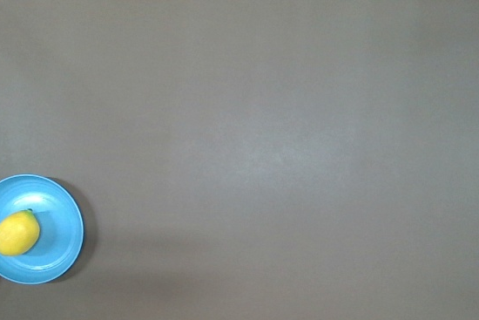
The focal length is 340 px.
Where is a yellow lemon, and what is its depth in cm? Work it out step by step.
Location: (16, 232)
Edges: (7, 216), (25, 252)
Span in pixels = sqrt((25 - 7)**2 + (252 - 216)**2) = 40 px
Actual span ~ 6.8 cm
Depth = focal length * actual span / span in pixels = 340 * 6.8 / 40 = 57.8 cm
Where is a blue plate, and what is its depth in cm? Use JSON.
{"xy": [58, 258], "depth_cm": 62.4}
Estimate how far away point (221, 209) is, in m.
0.621
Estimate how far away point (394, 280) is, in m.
0.627
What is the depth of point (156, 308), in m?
0.638
